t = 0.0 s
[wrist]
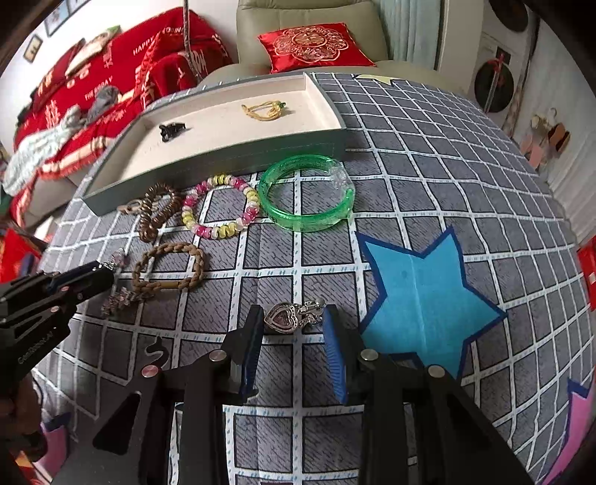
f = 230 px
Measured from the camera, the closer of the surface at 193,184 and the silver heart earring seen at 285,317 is the silver heart earring seen at 285,317.
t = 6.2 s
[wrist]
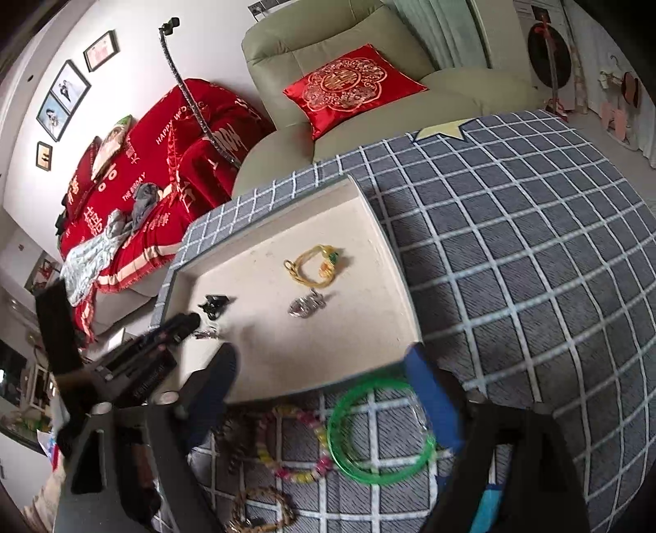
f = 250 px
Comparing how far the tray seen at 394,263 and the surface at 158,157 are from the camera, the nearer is the tray seen at 394,263.
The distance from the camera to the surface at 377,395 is 163 mm.
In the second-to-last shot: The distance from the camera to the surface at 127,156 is 252 mm.
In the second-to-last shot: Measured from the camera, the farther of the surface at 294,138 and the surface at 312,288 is the surface at 294,138.
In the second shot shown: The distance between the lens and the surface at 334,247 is 256 mm.
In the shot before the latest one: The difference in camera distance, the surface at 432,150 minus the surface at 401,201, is 35 mm.
